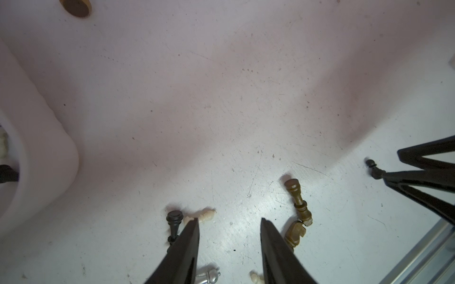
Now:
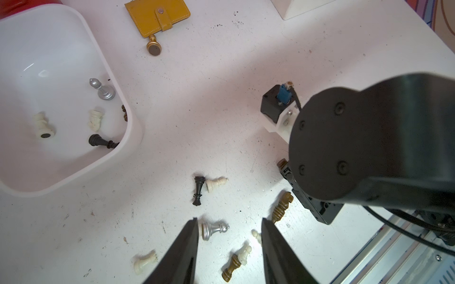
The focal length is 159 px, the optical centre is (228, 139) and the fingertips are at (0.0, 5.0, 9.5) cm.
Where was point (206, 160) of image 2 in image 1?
[182, 186]
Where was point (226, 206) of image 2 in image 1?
[214, 245]
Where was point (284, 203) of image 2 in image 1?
[293, 239]
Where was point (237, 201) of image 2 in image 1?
[230, 237]
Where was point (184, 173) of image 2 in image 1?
[152, 208]
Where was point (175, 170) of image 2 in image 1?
[138, 204]
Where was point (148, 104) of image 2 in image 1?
[84, 106]
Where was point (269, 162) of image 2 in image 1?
[274, 181]
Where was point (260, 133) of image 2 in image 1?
[261, 139]
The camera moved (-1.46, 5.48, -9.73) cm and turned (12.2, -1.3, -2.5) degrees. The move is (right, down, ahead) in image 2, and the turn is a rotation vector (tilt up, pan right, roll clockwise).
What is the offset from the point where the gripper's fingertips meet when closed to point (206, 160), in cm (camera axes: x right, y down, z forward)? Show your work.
Match in image 1: (182, 186)
Lens distortion: small
Without the rotation = (182, 186) rotated by (-12.2, 1.3, 2.5) degrees = (179, 223)
Parallax in y = 223 - 160 = 63 px
Pixels from centre = 223 - 139 = 84 px
Depth = (focal length * move down - pixels from centre * move ahead) / parallax = (159 * 5.48 - 84 * (-9.73)) / 63 = (871.32 - (-817.32)) / 63 = 1688.64 / 63 = 26.8 cm
Right of the camera: about -3.7 cm
Down from the camera: about 3.3 cm
From the fingertips = (right, down, depth) - fingertips = (-3.7, 3.3, 26.8) - (0.0, 5.0, 9.5) = (-3.7, -1.7, 17.3) cm
Between the fingers? no
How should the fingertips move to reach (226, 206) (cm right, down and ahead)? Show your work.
Match in image 1: (214, 245)
Lens distortion: small
Without the rotation = (214, 245) rotated by (-12.2, 1.3, 2.5) degrees = (209, 302)
Parallax in y = 302 - 206 = 96 px
Pixels from centre = 302 - 139 = 163 px
Depth = (focal length * move down - pixels from centre * move ahead) / parallax = (159 * 5.48 - 163 * (-9.73)) / 96 = (871.32 - (-1585.99)) / 96 = 2457.31 / 96 = 25.6 cm
Right of the camera: about -0.3 cm
Down from the camera: about 10.1 cm
From the fingertips = (right, down, depth) - fingertips = (-0.3, 10.1, 25.6) - (0.0, 5.0, 9.5) = (-0.3, 5.1, 16.1) cm
Between the fingers? no
